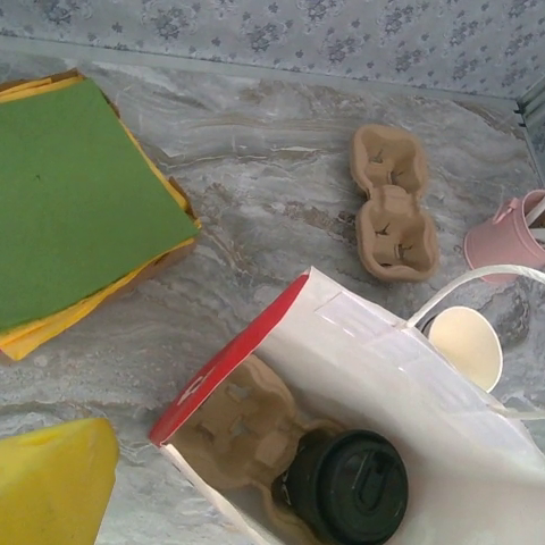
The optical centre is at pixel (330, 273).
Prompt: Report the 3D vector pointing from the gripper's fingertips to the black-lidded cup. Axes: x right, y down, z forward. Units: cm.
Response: (0.9, 12.6, 24.7)

